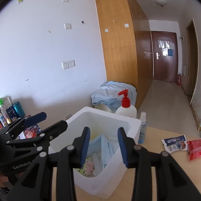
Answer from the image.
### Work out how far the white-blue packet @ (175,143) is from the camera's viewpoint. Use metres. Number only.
0.244

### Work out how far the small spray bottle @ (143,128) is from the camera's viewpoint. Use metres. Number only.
0.282

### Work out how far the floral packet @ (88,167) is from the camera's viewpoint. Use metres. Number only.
0.216

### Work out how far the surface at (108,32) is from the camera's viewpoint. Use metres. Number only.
1.277

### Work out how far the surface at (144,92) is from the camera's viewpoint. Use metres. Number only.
2.070

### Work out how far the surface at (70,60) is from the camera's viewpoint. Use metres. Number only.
1.054

